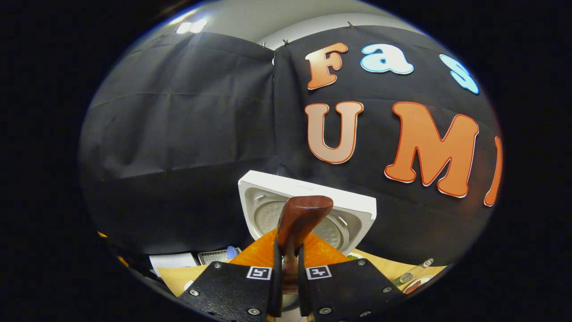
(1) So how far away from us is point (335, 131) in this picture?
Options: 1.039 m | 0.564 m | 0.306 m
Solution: 0.564 m
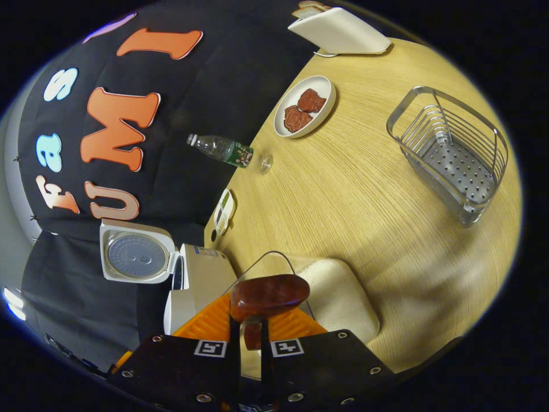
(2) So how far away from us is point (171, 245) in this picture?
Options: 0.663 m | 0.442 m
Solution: 0.442 m
